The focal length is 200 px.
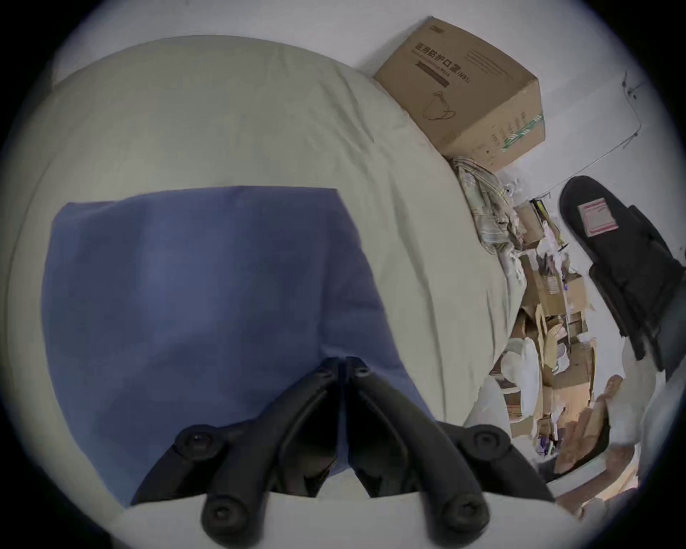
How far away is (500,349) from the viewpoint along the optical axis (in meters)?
0.314

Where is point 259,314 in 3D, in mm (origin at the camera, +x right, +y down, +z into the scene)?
(-54, 25, 122)

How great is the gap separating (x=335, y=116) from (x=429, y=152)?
13.32 inches

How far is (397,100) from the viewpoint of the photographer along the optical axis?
2.087ft

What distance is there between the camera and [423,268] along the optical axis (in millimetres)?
240

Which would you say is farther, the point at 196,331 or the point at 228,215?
the point at 228,215

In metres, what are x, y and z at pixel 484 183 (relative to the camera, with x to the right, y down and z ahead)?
(0.454, -0.297, 0.510)

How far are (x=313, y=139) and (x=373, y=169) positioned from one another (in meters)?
0.094

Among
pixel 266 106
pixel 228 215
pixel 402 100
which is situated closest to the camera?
pixel 228 215

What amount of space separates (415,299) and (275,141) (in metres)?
0.237

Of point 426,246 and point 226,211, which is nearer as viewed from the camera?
point 226,211

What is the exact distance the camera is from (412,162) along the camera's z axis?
1.207 feet

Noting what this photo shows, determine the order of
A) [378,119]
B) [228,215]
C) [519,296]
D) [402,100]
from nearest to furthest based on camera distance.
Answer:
[228,215]
[378,119]
[519,296]
[402,100]

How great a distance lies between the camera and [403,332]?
0.190 m

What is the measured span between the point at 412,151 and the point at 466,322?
0.384 metres

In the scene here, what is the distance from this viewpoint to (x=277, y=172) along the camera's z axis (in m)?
0.175

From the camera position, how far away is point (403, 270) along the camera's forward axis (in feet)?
0.720

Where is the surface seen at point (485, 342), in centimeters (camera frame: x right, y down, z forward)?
(24.2, 11.5, 28.1)

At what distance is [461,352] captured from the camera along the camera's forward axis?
0.233 meters

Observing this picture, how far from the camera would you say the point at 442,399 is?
0.190 m

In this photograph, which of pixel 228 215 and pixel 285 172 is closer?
pixel 228 215

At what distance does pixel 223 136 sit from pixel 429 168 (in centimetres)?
43.1
